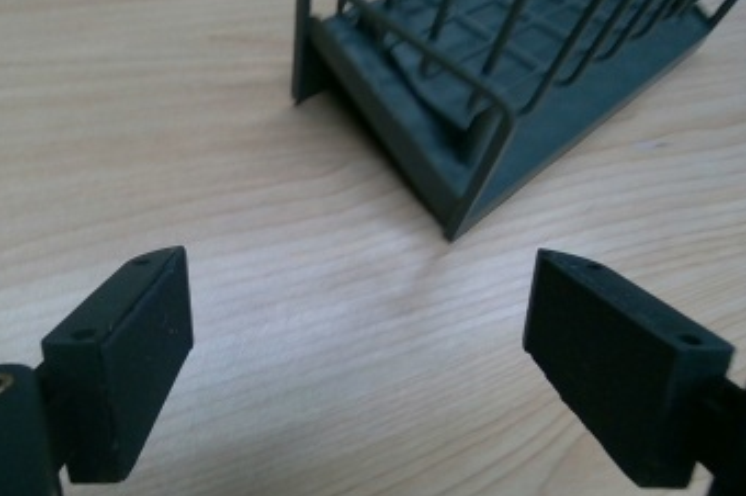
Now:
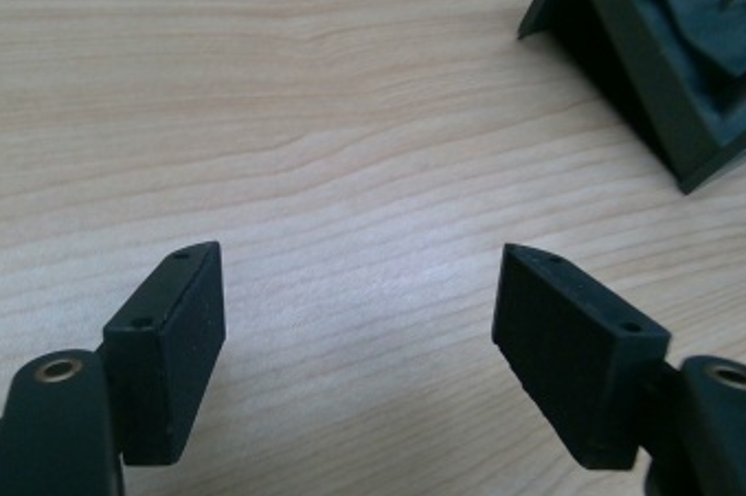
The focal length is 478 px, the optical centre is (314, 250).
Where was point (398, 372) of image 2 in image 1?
[432, 350]
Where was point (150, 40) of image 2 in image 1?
[215, 90]
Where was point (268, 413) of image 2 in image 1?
[332, 382]
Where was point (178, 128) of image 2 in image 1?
[244, 160]
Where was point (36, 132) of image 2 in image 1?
[133, 167]
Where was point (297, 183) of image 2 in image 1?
[342, 202]
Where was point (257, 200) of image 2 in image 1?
[311, 217]
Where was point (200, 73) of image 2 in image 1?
[258, 115]
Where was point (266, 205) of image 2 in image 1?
[319, 220]
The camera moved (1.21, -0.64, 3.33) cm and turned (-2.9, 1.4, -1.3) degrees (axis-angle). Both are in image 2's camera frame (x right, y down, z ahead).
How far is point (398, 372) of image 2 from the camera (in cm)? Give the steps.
Same point in image 1: (432, 350)
Lens distortion: small
With the camera's turn undone = (432, 350) rotated by (2.9, -1.4, 1.3) degrees = (417, 327)
Parallax in y = 327 - 372 = -45 px
Pixels from centre = 327 - 250 = 77 px
Depth = (focal length * move down - pixels from centre * move ahead) / parallax = (478 * (-0.64) - 77 * 3.33) / (-45) = (-305.92 - 256.41) / (-45) = -562.33 / (-45) = 12.5 cm
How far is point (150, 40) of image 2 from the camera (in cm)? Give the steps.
Same point in image 1: (215, 90)
Lens distortion: small
With the camera's turn undone = (215, 90) rotated by (2.9, -1.4, 1.3) degrees = (205, 59)
Parallax in x = 205 - 150 = 55 px
Pixels from centre = 205 - 314 = -109 px
Depth = (focal length * move right - pixels from centre * move ahead) / parallax = (478 * 1.21 - (-109) * 3.33) / 55 = (578.38 - (-362.97)) / 55 = 941.35 / 55 = 17.1 cm
